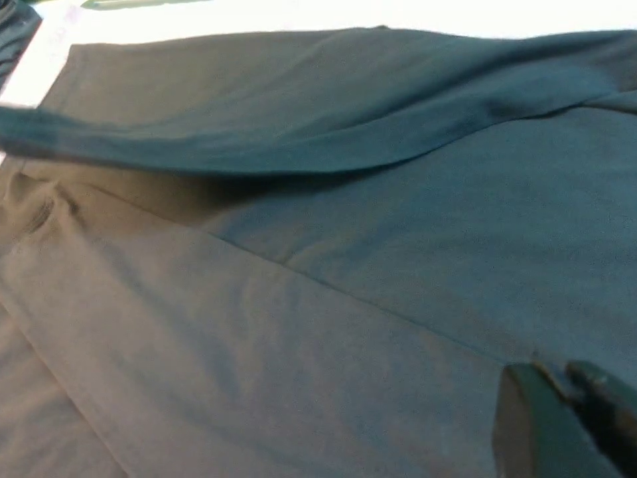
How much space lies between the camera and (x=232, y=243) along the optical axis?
0.44 metres

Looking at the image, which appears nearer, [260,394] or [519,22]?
[260,394]

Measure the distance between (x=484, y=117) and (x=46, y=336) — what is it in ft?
1.18

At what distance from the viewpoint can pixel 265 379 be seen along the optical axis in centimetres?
37.5

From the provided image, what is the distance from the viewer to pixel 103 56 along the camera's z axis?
63.9 centimetres

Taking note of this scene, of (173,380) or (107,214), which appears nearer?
(173,380)

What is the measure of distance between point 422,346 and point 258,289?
12.0 centimetres

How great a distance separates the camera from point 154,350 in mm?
409

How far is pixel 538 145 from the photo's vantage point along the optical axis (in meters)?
0.42

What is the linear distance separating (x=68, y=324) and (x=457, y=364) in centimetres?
28.3

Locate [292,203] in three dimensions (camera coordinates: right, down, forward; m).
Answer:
(-0.019, -0.026, 0.443)

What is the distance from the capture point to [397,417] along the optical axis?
341mm

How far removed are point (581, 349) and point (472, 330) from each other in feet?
0.20

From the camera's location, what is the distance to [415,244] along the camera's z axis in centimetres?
39.9

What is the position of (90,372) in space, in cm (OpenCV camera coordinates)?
(-15.7, 9.2, 41.6)

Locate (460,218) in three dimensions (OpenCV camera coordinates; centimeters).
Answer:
(9.5, -1.4, 40.2)

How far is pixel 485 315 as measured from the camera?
1.182 ft

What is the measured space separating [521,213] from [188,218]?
9.56 inches

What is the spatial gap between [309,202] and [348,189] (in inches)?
1.18

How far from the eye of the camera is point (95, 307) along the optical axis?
0.45 meters

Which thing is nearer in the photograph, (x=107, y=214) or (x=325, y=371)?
(x=325, y=371)
